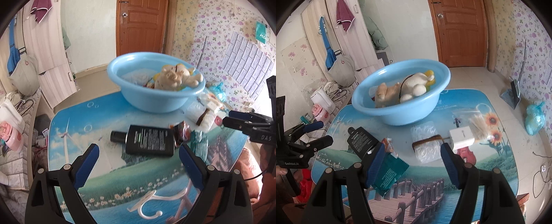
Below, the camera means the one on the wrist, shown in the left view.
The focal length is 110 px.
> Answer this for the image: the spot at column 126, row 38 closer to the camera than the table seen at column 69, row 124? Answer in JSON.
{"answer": false}
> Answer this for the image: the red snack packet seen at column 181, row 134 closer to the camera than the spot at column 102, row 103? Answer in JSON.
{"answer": true}
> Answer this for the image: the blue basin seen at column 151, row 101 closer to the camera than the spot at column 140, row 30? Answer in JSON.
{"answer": true}
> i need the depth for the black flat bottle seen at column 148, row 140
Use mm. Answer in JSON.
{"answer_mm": 185}
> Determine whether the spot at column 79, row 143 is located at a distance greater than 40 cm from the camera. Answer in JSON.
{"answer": false}
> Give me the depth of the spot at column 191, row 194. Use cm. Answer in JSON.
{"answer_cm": 13.4}
